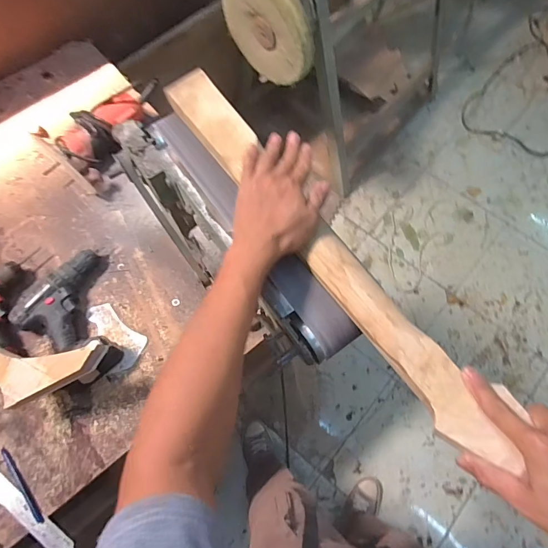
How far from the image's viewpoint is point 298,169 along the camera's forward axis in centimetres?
48.8

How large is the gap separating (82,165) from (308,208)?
586 mm

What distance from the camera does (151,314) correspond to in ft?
2.449

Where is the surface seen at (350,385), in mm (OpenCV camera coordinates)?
(267, 384, 1345)

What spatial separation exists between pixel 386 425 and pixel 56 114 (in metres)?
1.277

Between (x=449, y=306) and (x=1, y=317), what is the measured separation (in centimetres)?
134.2

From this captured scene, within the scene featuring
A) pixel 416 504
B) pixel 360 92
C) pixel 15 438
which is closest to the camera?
pixel 15 438

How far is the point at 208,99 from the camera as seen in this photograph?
1.795 feet

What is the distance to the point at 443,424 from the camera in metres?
0.372

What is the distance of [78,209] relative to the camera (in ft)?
2.765

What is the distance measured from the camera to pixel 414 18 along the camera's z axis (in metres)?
2.059

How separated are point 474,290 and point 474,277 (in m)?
0.058

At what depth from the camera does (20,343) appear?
0.733m

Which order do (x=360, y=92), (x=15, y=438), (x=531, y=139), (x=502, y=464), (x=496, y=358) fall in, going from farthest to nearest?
(x=531, y=139)
(x=360, y=92)
(x=496, y=358)
(x=15, y=438)
(x=502, y=464)

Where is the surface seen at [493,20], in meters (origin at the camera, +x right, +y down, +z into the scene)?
(1.102, -1.263, 1.972)

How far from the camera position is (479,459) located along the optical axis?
350 mm

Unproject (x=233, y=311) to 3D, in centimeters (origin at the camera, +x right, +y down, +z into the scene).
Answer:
(-3.7, 3.6, 37.7)

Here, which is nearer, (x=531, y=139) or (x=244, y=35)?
(x=244, y=35)

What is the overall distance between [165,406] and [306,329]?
0.186 meters

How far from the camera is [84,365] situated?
1.850 ft

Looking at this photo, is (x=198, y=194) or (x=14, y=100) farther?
(x=14, y=100)

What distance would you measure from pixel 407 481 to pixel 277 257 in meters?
1.133

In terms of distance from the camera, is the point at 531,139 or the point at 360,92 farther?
the point at 531,139
